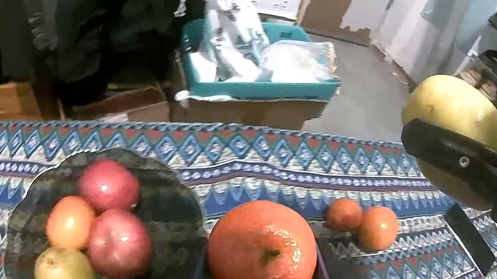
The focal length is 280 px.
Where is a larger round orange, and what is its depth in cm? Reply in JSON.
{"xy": [261, 247], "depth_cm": 9.3}
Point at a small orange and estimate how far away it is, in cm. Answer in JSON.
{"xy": [376, 233], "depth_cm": 33.3}
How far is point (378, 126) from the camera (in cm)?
120.1
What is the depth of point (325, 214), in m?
0.381
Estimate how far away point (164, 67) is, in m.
0.723
